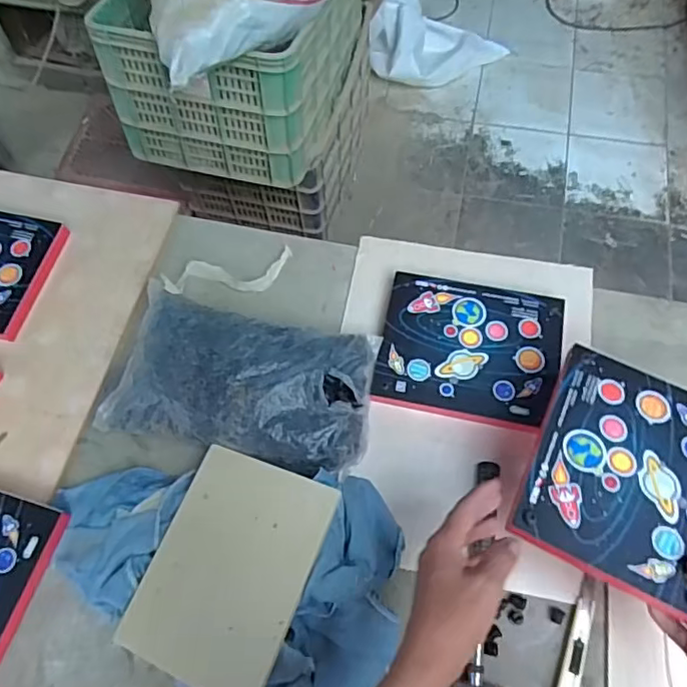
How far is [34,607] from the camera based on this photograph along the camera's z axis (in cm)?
58.7

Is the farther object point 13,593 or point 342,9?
point 342,9

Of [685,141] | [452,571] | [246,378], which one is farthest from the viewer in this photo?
[685,141]

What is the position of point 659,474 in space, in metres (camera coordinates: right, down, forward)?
(0.286, 0.118, 0.512)

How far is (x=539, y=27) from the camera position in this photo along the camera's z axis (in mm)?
1925

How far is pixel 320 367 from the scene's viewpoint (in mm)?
623

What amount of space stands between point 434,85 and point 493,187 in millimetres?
436

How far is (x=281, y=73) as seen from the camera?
3.281ft

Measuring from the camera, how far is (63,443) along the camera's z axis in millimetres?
647

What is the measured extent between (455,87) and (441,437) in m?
1.540

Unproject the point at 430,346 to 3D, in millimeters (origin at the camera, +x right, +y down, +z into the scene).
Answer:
(102, 3, 664)

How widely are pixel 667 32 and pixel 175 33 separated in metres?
1.752

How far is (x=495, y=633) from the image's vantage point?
1.816ft

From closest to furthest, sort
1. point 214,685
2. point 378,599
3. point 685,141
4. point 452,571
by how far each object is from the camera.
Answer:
point 452,571 → point 214,685 → point 378,599 → point 685,141

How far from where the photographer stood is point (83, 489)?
62.5cm

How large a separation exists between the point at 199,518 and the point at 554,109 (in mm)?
1727

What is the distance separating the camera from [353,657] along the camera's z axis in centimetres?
53.3

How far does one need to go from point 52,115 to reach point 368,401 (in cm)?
163.7

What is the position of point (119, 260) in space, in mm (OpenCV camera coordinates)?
(-289, -107, 732)

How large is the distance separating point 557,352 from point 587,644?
0.985 feet

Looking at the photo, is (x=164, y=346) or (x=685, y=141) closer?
(x=164, y=346)

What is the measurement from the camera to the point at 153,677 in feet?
1.813

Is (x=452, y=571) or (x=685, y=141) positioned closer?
(x=452, y=571)
